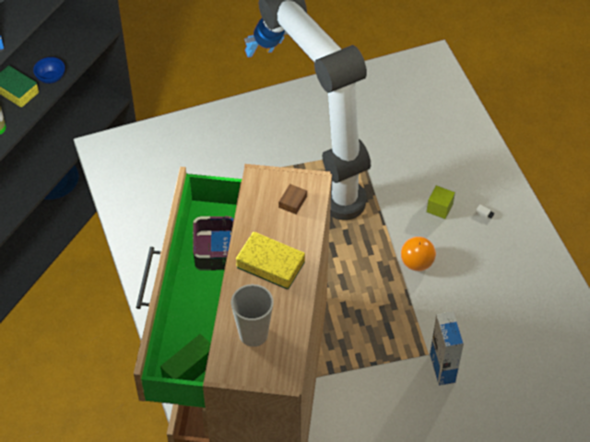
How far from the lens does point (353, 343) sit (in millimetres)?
2982

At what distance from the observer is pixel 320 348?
2974 mm

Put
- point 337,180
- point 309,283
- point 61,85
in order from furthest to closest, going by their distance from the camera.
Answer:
1. point 61,85
2. point 337,180
3. point 309,283

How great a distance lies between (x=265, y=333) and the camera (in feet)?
7.882

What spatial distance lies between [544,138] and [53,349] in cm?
170.3

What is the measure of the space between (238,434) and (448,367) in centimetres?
56.4

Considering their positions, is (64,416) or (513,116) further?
(513,116)

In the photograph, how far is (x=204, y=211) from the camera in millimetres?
2752

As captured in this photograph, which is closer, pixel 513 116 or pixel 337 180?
pixel 337 180

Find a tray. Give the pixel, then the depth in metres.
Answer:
(211,242), 2.701 metres

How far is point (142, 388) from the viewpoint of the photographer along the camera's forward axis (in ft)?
8.031

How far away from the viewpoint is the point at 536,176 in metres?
4.173

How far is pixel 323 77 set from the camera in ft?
9.411

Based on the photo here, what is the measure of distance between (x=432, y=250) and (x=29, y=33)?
45.70 inches

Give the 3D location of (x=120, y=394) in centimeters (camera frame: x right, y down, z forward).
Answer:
(-49.5, 49.2, 371.6)

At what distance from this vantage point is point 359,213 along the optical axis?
3180mm

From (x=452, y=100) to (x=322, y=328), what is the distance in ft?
2.603

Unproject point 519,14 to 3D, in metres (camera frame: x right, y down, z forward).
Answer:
(0.786, -0.724, 4.592)
